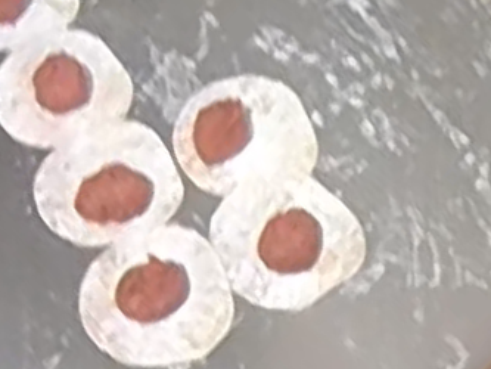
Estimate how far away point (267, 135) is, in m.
0.614
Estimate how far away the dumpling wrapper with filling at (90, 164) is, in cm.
61.4
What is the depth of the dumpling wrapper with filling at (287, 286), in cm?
59.3
